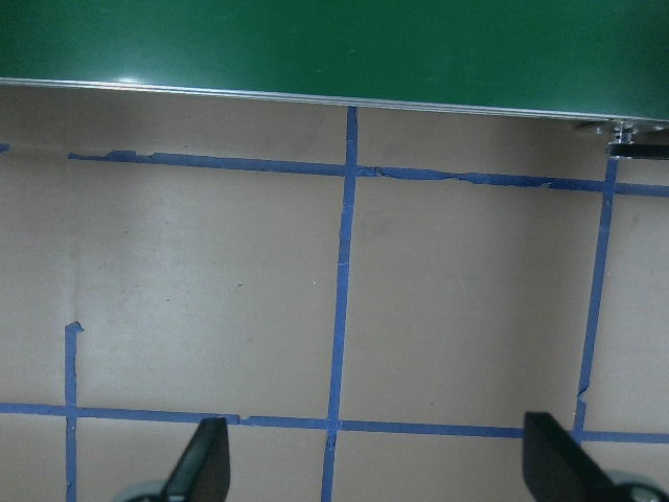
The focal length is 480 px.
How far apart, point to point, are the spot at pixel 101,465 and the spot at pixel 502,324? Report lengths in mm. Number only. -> 409
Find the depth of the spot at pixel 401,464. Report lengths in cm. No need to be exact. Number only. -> 47
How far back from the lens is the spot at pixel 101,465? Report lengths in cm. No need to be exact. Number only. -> 47
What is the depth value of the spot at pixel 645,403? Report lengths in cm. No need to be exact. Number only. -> 47
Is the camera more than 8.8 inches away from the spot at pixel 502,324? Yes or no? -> yes
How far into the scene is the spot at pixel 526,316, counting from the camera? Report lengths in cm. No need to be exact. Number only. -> 46
